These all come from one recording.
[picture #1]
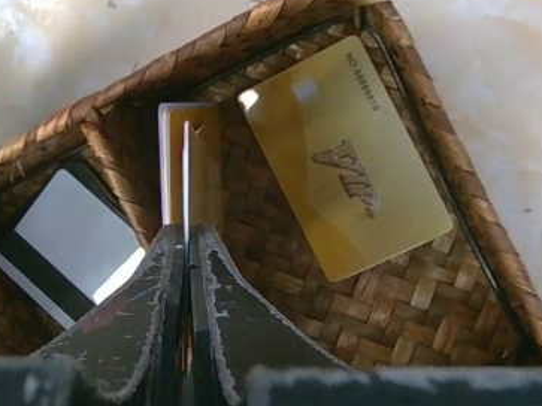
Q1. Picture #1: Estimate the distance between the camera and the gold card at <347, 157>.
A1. ~26.1 cm

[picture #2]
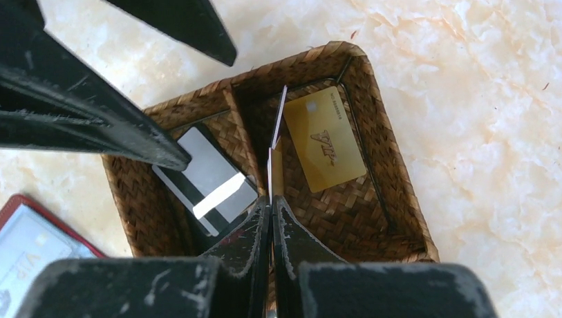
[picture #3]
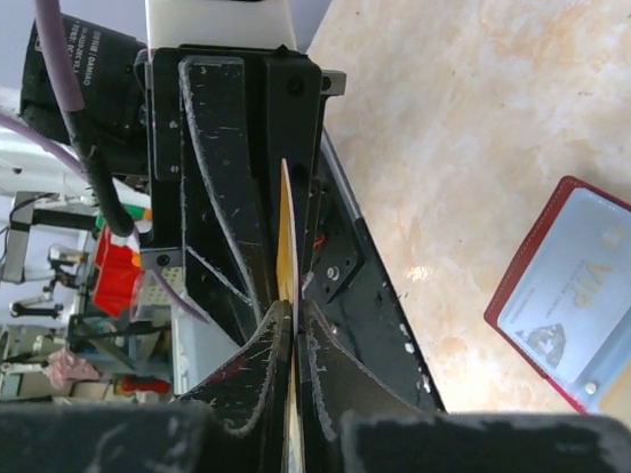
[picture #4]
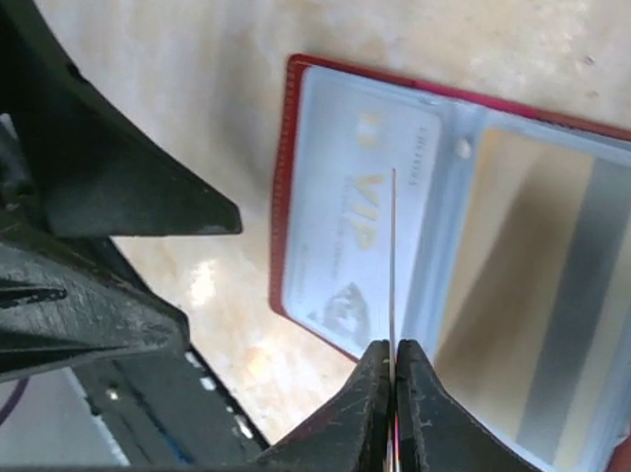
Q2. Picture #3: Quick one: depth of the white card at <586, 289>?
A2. ~26.0 cm

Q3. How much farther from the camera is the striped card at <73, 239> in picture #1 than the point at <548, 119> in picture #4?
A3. 12.3 cm

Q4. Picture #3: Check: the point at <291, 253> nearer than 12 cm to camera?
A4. nope

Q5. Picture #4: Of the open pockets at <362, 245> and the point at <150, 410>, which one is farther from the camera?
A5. the point at <150, 410>

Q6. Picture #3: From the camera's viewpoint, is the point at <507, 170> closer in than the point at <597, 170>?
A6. nope

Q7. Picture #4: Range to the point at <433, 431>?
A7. ~8.5 cm

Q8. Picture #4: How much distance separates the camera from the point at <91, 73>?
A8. ~36.2 cm

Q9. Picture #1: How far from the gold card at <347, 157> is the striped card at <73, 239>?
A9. ~12.3 cm

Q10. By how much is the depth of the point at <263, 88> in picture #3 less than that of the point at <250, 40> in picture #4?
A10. 7.1 cm

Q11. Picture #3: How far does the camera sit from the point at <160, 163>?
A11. ~19.1 cm

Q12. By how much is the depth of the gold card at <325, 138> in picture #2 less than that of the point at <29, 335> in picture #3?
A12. 282.9 cm

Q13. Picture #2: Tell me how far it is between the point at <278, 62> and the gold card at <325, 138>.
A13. ~9.5 cm

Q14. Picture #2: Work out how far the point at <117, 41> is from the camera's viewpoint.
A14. ~27.9 cm

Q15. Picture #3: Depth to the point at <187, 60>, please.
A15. ~16.8 cm

